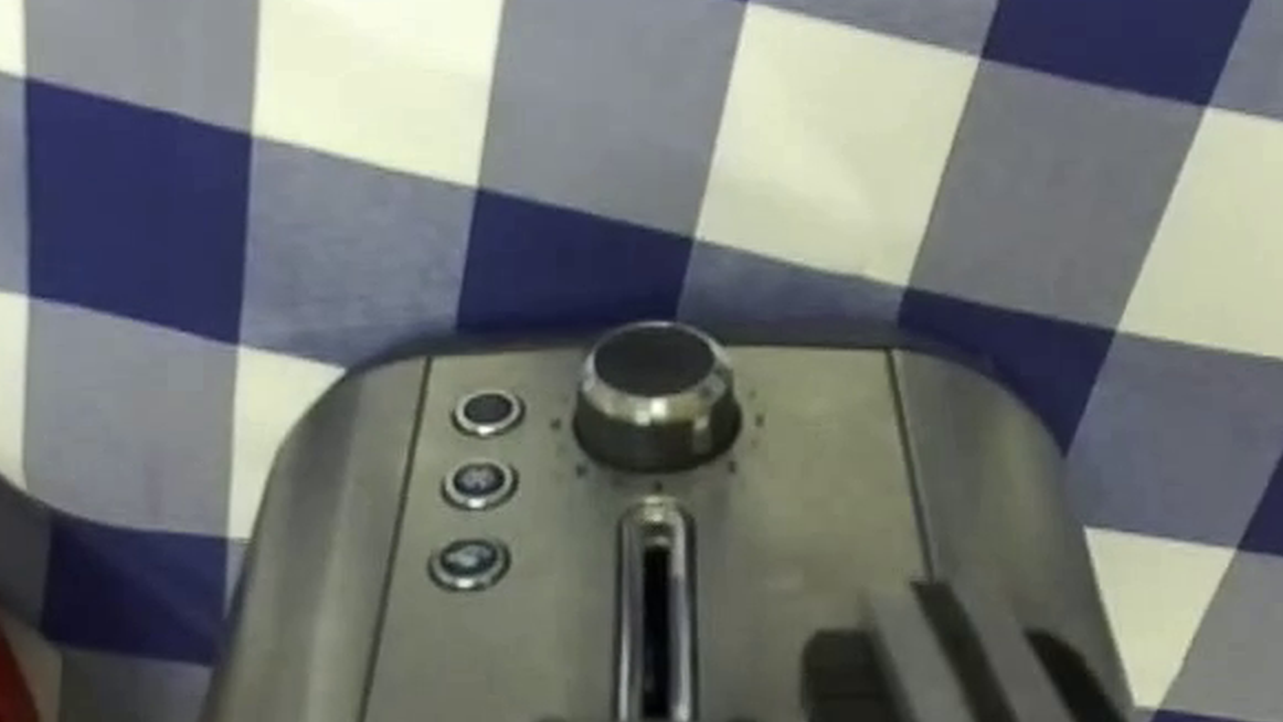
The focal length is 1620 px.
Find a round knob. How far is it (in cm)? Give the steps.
Position in the image: (661, 418)
Endpoints: (579, 397), (734, 397)
Span in pixels = 734 - 579 = 155 px
Real span ~ 2.4 cm
Depth = focal length * real span / span in pixels = 1620 * 2.4 / 155 = 25.1 cm
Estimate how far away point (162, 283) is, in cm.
29.5
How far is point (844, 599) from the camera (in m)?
0.221
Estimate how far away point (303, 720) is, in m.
0.215
